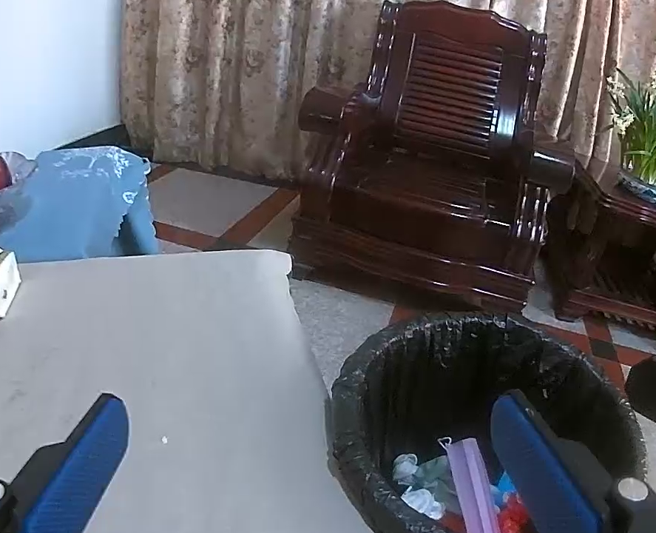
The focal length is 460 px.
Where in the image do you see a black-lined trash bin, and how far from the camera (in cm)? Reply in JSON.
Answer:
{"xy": [384, 391], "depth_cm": 49.1}

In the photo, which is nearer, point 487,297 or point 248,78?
point 487,297

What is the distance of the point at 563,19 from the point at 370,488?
1965 mm

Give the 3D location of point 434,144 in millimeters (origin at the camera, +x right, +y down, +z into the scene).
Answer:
(424, -481, 1723)

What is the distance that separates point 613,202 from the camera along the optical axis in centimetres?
124.9

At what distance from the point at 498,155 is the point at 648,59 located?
885 millimetres

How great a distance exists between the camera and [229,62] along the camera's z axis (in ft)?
6.788

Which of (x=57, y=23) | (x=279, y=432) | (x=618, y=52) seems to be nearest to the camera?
(x=279, y=432)

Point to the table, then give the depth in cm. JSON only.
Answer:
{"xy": [88, 354], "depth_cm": 44.1}

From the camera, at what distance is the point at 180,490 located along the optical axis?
328 mm

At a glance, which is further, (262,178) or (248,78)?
(262,178)

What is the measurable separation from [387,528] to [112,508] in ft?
0.717

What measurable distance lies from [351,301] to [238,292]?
883 mm

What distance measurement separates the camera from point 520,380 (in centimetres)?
51.7

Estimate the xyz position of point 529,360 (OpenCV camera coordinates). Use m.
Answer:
(0.248, 0.115, 0.511)

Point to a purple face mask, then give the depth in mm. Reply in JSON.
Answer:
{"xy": [472, 491], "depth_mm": 475}

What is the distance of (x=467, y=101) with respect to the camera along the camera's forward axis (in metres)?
1.657

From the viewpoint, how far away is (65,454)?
0.253 ft

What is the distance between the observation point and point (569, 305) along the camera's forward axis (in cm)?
144.2

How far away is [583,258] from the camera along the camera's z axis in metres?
1.382
